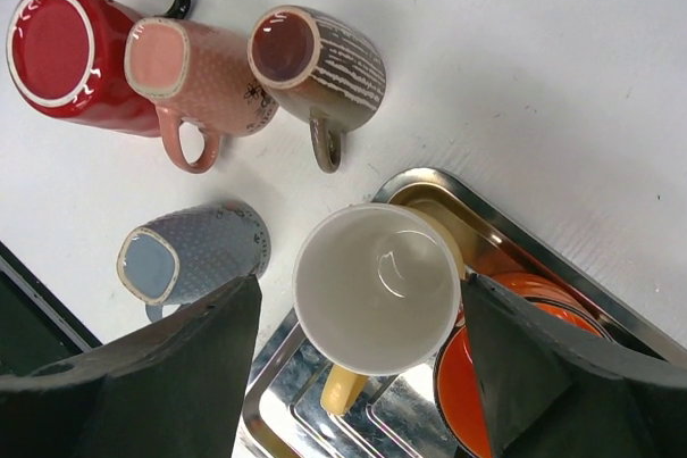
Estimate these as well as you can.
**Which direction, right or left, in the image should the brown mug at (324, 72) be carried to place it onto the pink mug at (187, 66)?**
Left.

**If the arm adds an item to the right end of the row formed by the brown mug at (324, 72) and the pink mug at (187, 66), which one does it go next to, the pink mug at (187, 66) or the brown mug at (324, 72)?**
The brown mug.

